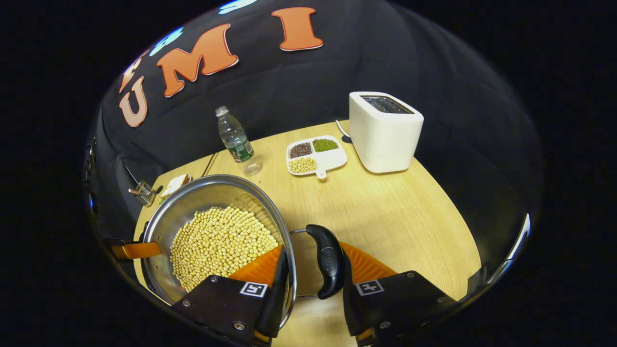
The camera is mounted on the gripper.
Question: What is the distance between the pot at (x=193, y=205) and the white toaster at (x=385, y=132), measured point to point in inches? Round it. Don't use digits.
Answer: fourteen inches

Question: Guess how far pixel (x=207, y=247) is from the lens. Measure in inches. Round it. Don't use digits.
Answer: seven inches

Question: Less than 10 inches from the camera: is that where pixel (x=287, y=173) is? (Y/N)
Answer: N

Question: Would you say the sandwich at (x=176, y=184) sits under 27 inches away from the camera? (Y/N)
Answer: Y

